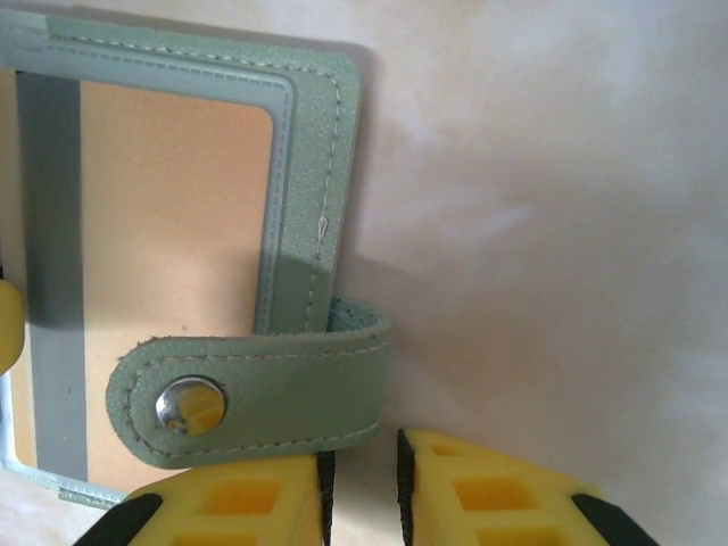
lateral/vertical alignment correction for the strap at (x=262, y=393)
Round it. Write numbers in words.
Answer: left: two centimetres, up: three centimetres
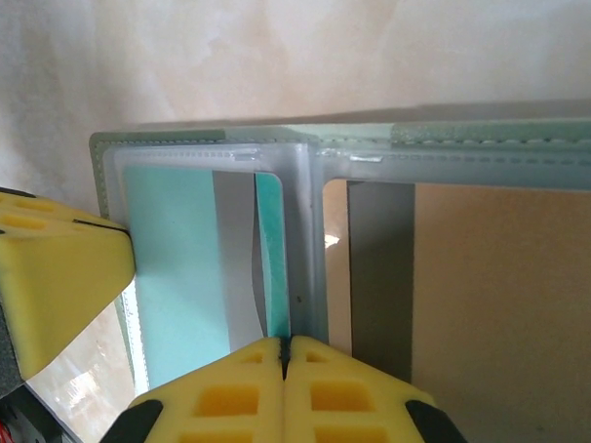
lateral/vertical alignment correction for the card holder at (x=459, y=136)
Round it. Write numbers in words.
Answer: right: three centimetres, up: six centimetres
